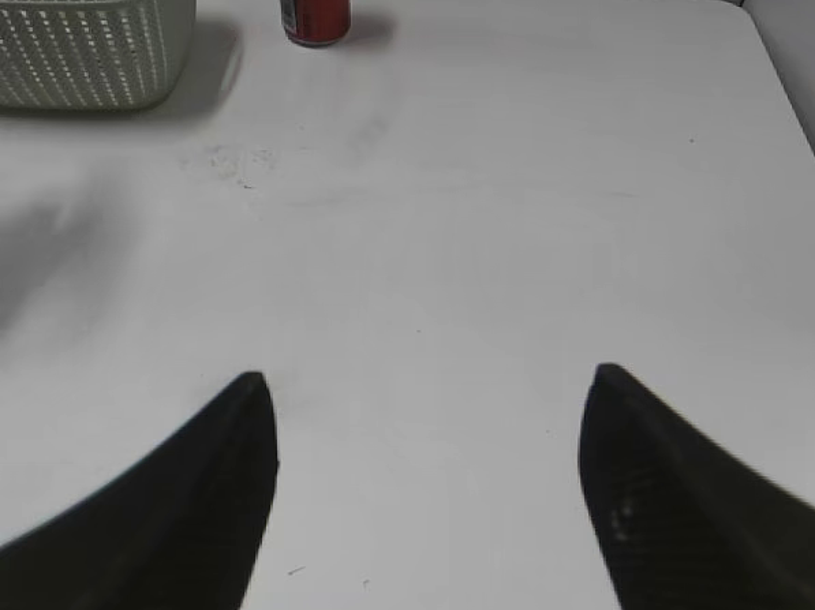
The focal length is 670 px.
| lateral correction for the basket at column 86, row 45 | 17.1 centimeters to the left |
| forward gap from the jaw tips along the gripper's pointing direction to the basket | 26.8 centimeters |
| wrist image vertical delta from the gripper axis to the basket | 4.1 centimeters up |
